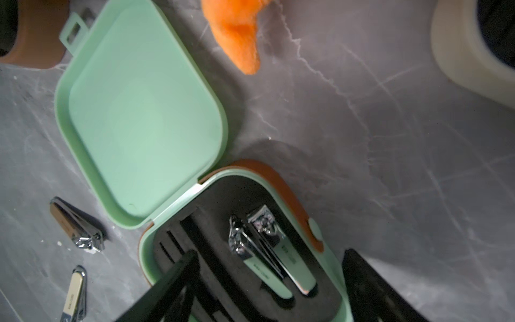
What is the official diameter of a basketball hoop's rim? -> 18 inches (about 46 cm)
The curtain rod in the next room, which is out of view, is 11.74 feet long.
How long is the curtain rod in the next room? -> The curtain rod is 11.74 feet long.
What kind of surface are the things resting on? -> They are on a grey surface with pale, marble-like veins.
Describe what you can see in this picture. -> A mint green case with a dark lining lies open on a grey marbled surface, with two nail clippers inside it. Two more clippers lie to the left of the case, and part of a fuzzy orange object shows at the top. Dark gripper fingers reach in from the bottom edge.
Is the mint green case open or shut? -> The mint green case is open.
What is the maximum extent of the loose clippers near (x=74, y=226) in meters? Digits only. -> 0.059
